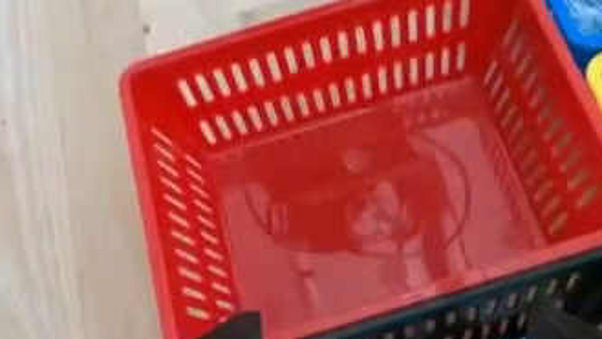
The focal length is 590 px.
Q: would the red tray be more than 0.3 metres across
A: Nope
Q: If I'm looking through this camera, how far away is the red tray? [m]
A: 0.253 metres
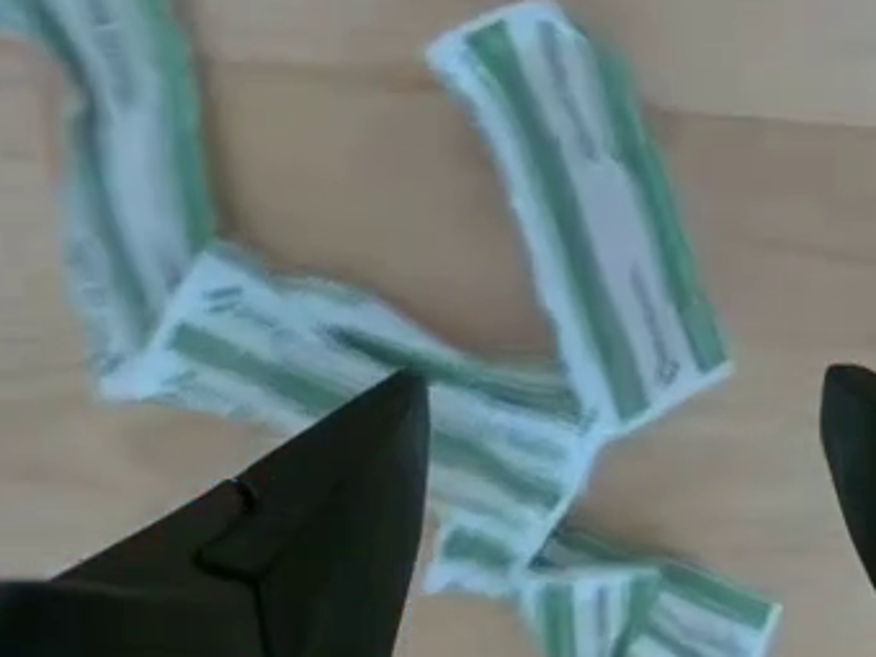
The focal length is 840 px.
Q: would the green-striped packet at (x=539, y=78) be more than 0.04 metres across
A: Nope
Q: If I'm looking through this camera, how far away is the green-striped packet at (x=539, y=78)? [m]
A: 0.144 metres
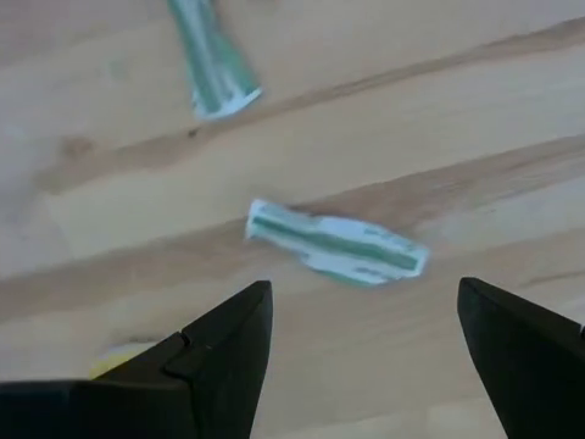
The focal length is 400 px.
Q: If I'm looking through this camera, how far away is the green-and-white bandage packet at (x=349, y=249)? [m]
A: 0.194 metres
